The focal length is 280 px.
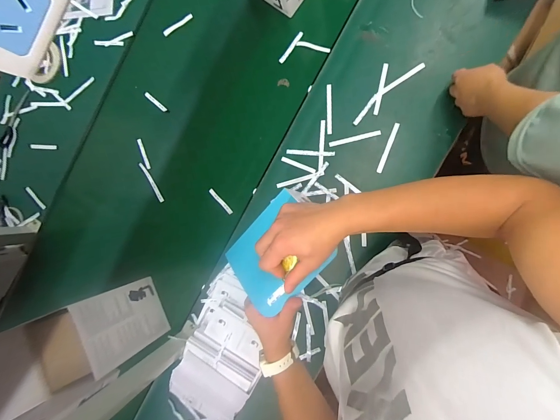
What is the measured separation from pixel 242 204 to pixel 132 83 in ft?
1.397

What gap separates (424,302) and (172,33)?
0.844 metres

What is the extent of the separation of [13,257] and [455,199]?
4.057 ft

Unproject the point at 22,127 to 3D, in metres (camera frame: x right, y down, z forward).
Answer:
(-0.739, -0.238, 0.871)

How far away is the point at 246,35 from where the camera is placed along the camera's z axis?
26.07 inches

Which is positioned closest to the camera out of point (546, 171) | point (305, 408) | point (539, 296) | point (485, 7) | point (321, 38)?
point (539, 296)

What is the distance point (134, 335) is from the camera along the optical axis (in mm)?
686

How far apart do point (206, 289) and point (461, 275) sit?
579mm

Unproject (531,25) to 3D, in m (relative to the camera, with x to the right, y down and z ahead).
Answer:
(0.814, -0.595, 0.850)

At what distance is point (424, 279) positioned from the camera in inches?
15.08

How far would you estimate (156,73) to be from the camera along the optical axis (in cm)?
76.1

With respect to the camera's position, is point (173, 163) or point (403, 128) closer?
point (403, 128)

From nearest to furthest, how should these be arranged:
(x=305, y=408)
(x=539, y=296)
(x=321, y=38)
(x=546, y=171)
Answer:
(x=539, y=296) → (x=546, y=171) → (x=305, y=408) → (x=321, y=38)

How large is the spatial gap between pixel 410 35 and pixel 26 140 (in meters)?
1.062

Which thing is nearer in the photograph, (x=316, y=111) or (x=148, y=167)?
(x=316, y=111)

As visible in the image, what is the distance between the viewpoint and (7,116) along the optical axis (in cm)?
84.1

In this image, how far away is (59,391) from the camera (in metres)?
0.629

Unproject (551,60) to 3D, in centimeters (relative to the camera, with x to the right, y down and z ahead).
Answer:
(40.1, -22.0, 38.7)

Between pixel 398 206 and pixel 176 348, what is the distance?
64.1 cm

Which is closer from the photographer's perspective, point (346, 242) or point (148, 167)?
point (346, 242)

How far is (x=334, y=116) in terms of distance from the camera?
653mm

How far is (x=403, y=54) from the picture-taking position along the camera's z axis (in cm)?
61.5

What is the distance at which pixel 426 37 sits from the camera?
0.604 meters
